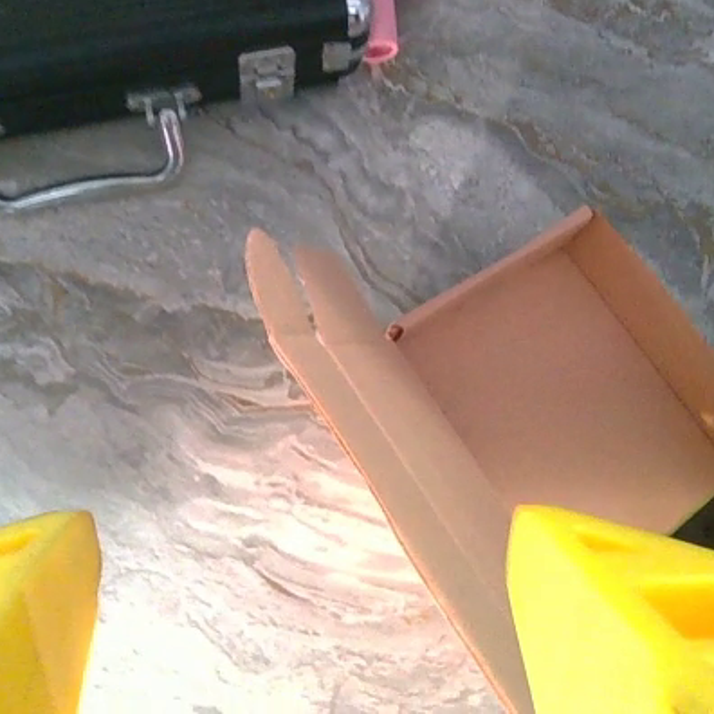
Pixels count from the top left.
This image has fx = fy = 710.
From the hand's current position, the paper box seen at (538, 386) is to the right.
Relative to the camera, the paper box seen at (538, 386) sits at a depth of 13.1 in.
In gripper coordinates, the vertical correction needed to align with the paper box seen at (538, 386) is 4.6 in down.
